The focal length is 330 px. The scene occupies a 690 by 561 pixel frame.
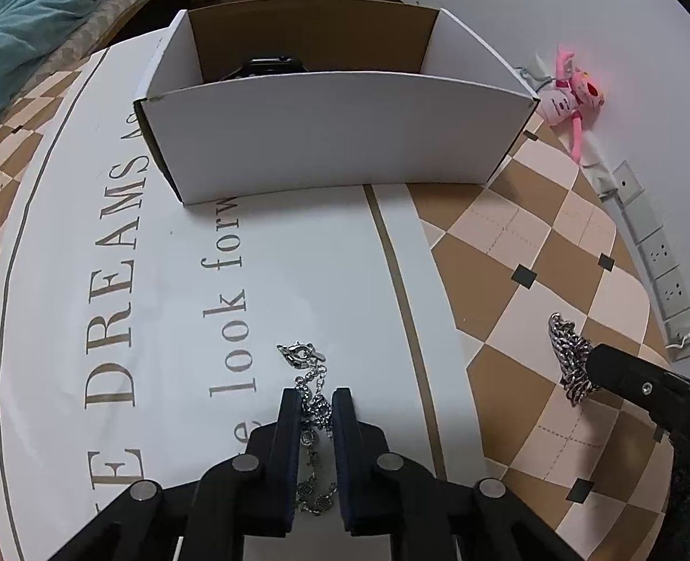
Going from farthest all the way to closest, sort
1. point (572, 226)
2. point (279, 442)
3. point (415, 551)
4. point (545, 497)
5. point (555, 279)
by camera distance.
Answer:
point (572, 226), point (555, 279), point (545, 497), point (279, 442), point (415, 551)

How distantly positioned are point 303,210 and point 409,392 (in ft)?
0.322

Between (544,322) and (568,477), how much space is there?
0.082 metres

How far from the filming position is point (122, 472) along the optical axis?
98mm

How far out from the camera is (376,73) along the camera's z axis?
0.108m

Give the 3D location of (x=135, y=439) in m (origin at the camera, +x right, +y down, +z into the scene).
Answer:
(-0.086, 0.064, 0.106)

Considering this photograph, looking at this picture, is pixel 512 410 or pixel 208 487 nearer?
pixel 208 487

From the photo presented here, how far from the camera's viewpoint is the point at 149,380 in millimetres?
117

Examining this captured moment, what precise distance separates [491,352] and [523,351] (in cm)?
2.0

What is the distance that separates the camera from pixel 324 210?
0.535 feet

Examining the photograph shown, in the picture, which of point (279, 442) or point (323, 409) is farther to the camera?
point (323, 409)

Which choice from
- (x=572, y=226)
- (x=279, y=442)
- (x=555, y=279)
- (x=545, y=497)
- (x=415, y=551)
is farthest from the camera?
(x=572, y=226)

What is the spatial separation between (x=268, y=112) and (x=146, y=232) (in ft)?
0.286

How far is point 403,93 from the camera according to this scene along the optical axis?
0.119m

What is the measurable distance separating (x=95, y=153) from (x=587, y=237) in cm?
34.0

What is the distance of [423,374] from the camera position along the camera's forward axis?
134 mm

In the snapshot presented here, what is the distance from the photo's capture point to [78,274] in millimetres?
132

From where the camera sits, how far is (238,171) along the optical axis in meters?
0.144

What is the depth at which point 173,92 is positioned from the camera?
94mm

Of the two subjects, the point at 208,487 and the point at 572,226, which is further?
the point at 572,226

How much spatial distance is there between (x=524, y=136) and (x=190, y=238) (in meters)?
0.251

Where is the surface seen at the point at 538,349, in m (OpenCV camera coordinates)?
(0.099, 0.032, 0.146)

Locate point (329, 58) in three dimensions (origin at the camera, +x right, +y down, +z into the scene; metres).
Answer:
(-0.007, -0.160, 0.201)
